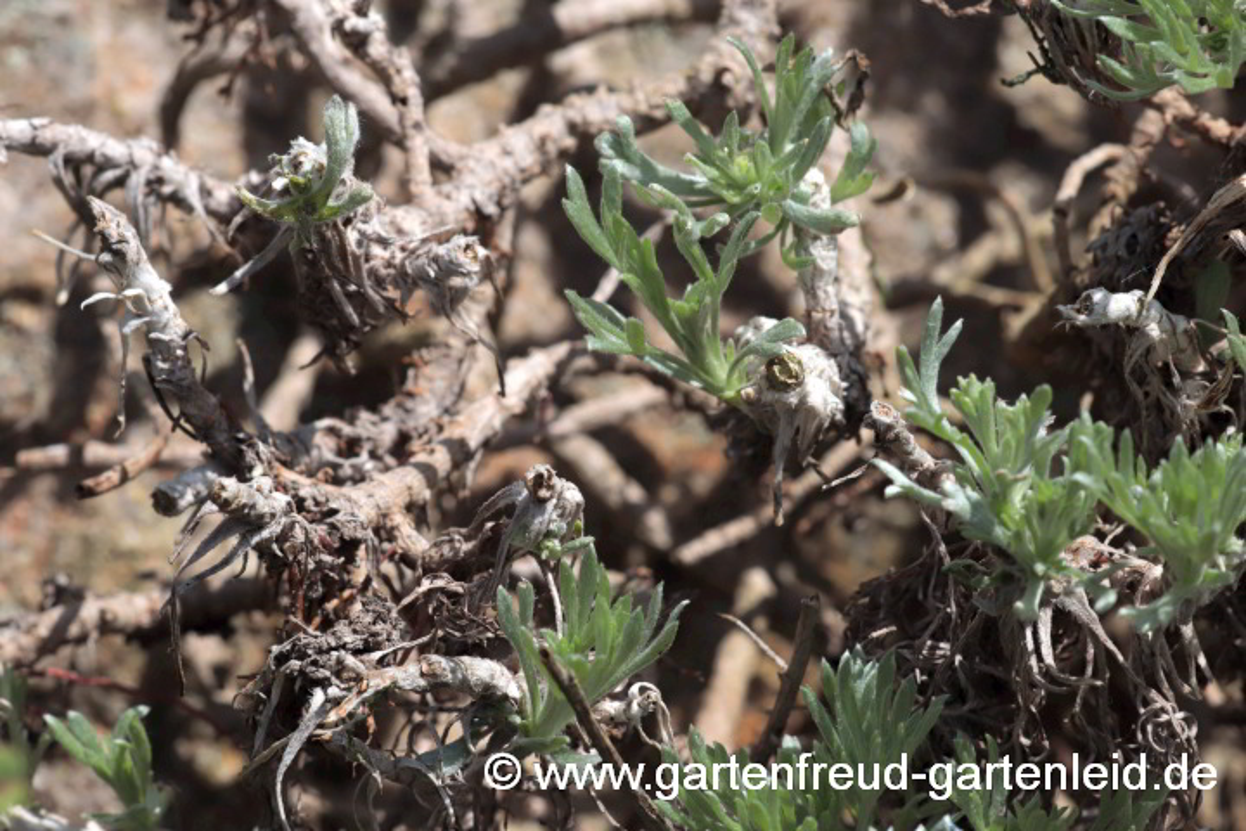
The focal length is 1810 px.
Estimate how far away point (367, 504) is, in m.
0.211
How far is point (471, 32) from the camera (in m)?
0.288
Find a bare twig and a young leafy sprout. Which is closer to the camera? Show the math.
Bare twig: at (764, 513), depth ~ 27.4 cm
Young leafy sprout: at (743, 203), depth ~ 20.9 cm
Compare the depths: 20.9 < 27.4
Answer: young leafy sprout
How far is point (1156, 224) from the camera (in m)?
0.218
